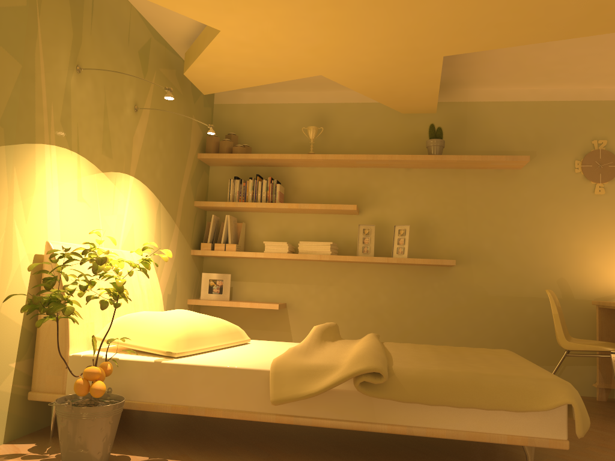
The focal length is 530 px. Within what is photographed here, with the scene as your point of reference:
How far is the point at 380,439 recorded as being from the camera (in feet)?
8.66

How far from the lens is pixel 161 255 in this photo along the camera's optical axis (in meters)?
2.38

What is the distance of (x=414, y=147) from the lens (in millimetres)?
4422

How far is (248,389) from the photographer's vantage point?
2.24 metres

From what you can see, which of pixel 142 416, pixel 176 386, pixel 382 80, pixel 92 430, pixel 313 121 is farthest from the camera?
pixel 313 121

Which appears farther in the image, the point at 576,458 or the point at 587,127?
the point at 587,127

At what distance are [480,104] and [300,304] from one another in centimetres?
222

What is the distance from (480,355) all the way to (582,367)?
5.92 feet

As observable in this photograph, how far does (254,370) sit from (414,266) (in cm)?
237

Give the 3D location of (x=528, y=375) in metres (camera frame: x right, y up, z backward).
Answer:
(0.87, -0.57, -2.11)

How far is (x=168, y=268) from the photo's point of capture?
391 centimetres

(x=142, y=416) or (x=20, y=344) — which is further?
(x=142, y=416)

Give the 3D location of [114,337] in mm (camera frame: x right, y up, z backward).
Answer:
(-913, -504, -2520)

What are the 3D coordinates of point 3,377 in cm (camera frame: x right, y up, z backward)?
(-130, -63, -228)

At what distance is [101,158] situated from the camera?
2986 millimetres

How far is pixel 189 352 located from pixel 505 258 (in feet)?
9.04

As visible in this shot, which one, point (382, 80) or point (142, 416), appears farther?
point (382, 80)

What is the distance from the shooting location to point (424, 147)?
441 centimetres

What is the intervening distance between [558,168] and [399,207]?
1279 mm

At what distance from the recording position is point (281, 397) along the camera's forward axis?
211 centimetres

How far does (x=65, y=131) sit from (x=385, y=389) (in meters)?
1.96

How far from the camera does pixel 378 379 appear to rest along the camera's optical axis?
205 cm

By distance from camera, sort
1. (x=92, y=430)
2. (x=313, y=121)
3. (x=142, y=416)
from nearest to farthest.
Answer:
(x=92, y=430) < (x=142, y=416) < (x=313, y=121)
